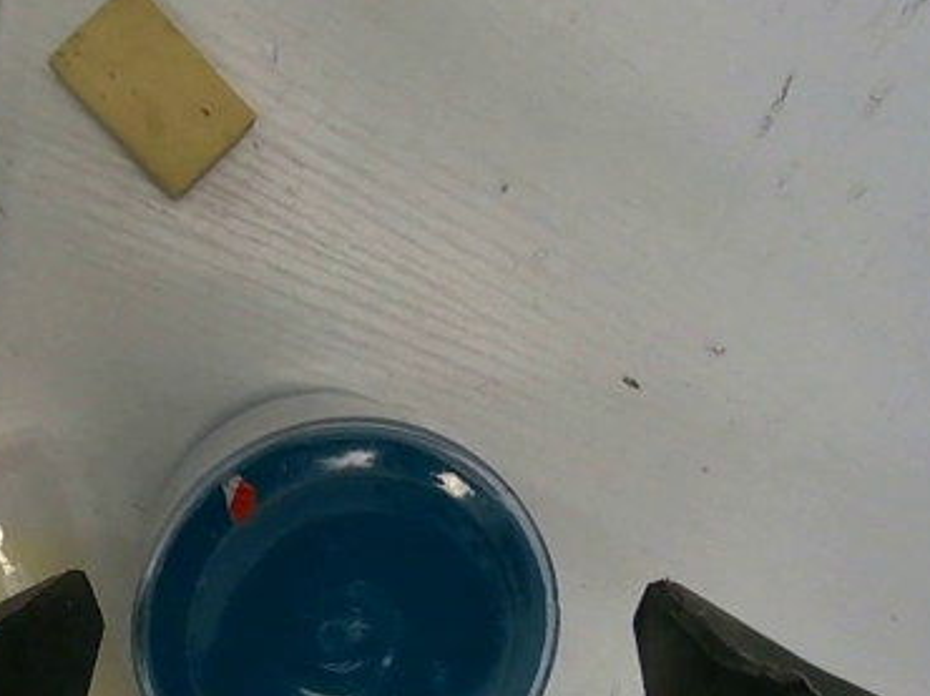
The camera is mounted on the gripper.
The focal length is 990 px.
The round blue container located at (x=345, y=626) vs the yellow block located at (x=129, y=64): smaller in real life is the yellow block.
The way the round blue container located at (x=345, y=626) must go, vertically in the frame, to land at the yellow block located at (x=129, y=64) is up.
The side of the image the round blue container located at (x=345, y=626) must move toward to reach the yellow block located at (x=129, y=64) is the left.
